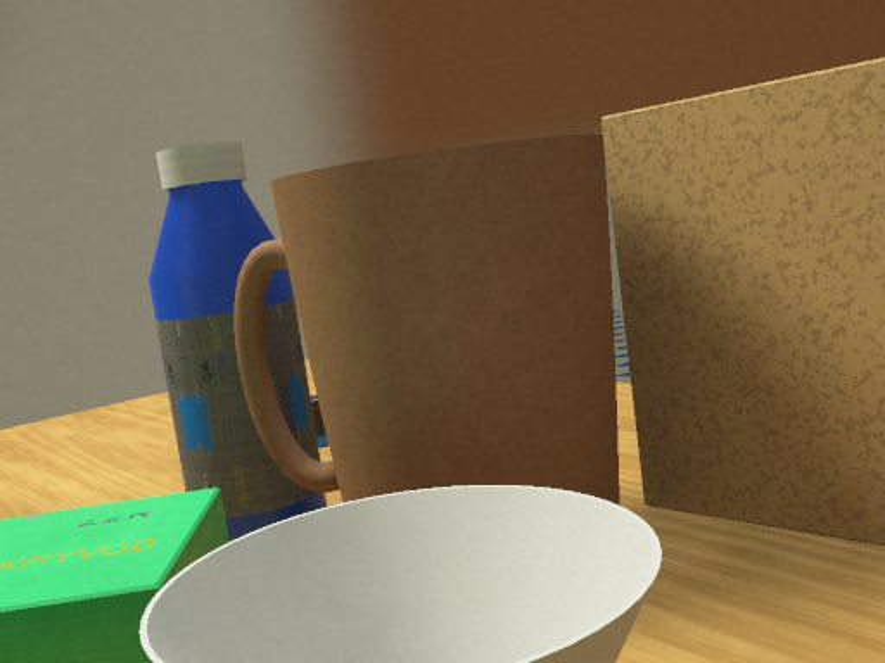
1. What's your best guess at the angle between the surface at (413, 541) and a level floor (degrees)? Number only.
61
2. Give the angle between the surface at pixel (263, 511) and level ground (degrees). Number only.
89
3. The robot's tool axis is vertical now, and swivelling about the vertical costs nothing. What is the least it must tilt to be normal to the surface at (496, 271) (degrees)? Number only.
87
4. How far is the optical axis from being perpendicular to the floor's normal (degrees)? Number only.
7
